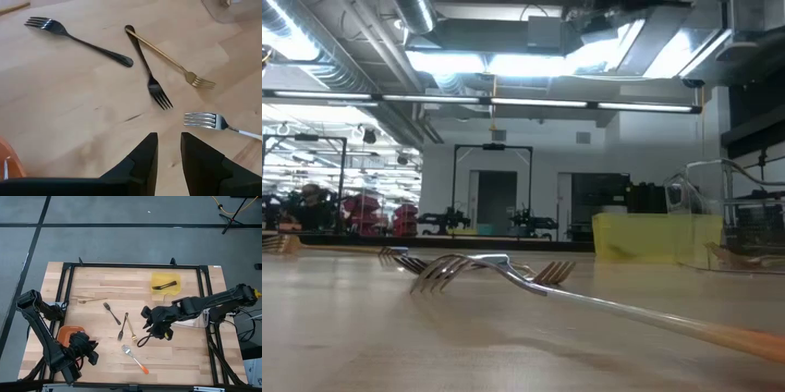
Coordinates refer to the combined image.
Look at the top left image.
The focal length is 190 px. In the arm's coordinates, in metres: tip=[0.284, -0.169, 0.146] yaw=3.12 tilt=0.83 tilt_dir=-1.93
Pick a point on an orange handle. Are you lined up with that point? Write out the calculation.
Orange handle: at (231, 129)
Going straight down, the gripper lands at: (118, 168)
Offset right in the picture ≈ 0.179 m
Offset up in the picture ≈ 0.065 m
Picture right, in the arm's axes = (cos(yaw), sin(yaw)) = (cos(3.12), sin(3.12)) = (-1.000, 0.022)
Picture up, in the arm's axes = (-sin(yaw), cos(yaw)) = (-0.022, -1.000)
Move = offset right * picture right + offset up * picture up = 0.179 * (-1.000, 0.022) + 0.065 * (-0.022, -1.000) = (-0.180, -0.061) m
Target = tip + move = (0.284, -0.169) + (-0.180, -0.061) = (0.104, -0.230) m
Length of the move = sqrt((-0.180)^2 + (-0.061)^2) = 0.190 m
Lined up (within 0.02 m)? 0.190 >= 0.02, so no
